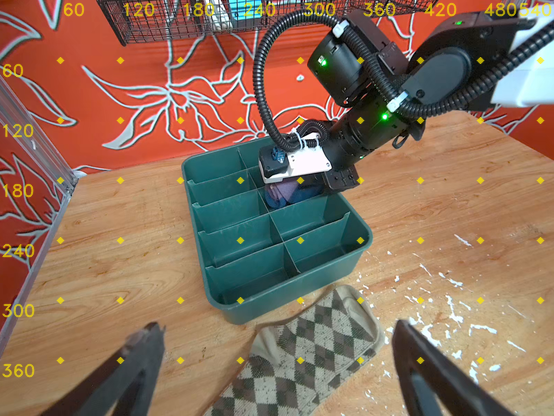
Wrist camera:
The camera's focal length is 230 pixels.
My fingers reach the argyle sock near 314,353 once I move 5.5 centimeters right, 21.2 centimeters down and 12.4 centimeters forward.
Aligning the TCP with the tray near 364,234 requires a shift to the right.
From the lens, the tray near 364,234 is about 33.9 centimeters away.
